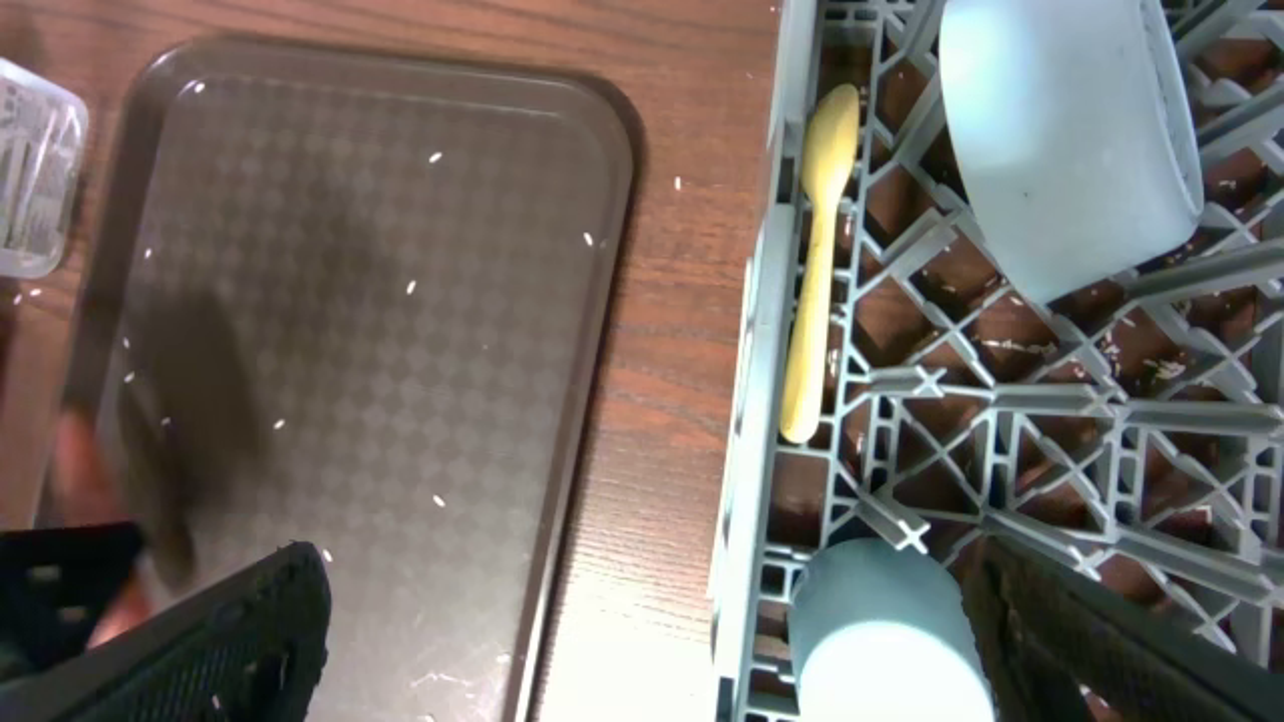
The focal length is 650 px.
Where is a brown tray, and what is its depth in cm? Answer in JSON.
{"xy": [350, 281], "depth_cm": 35.0}
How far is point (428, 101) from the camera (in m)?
0.350
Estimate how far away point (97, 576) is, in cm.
31.7
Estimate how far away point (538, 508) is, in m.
0.327
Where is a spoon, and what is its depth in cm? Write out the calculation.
Position in the image: (835, 121)
Edge pixels: (789, 439), (838, 88)
Apparent span = sqrt((838 - 789)**2 + (439 - 88)**2) = 354 px
Physical span ~ 15.4 cm
Distance = focal length * physical span / apparent span = 650 * 15.4 / 354 = 28.3 cm
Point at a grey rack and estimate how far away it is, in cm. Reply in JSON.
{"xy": [1006, 462], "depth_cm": 27.7}
